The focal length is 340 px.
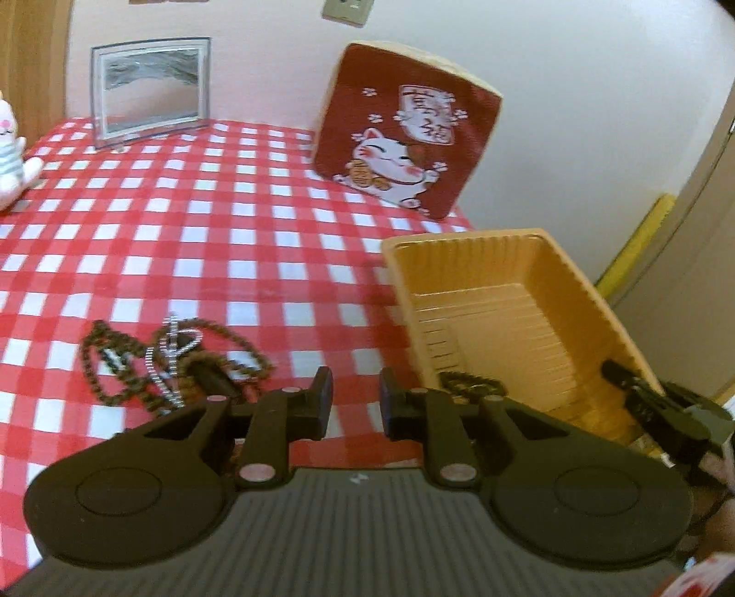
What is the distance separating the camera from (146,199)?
1.152 ft

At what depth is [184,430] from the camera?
0.248 feet

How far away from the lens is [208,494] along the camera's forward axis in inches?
1.95

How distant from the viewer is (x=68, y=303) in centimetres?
22.5

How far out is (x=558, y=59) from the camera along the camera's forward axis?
0.57 m

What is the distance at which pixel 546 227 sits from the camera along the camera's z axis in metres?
0.98

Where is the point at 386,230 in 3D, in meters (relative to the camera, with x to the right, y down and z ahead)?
(0.037, -0.079, 0.446)

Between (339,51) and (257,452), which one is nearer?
(257,452)

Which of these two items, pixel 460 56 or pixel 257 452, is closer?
pixel 257 452

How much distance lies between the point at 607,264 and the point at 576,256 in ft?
0.89

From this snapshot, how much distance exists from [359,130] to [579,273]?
342 millimetres

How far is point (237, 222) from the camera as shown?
0.37 metres

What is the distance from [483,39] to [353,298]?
62.6 centimetres

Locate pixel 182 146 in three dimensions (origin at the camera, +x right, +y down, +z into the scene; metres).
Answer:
(-0.281, -0.230, 0.460)

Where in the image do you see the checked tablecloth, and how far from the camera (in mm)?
(206,239), 336 mm

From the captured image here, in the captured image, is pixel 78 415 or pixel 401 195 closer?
pixel 78 415

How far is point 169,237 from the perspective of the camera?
1.054 ft

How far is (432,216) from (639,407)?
1.268 feet

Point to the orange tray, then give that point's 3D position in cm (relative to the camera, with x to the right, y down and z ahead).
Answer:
(570, 275), at (23.3, -1.7, 32.4)
